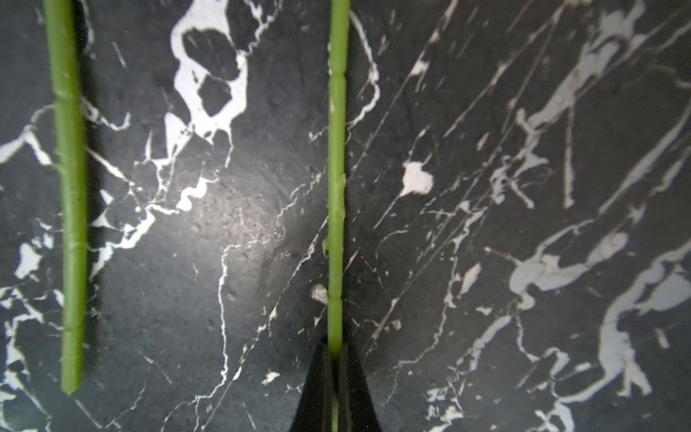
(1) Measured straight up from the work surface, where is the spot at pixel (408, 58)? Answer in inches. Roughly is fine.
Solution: around 0 inches
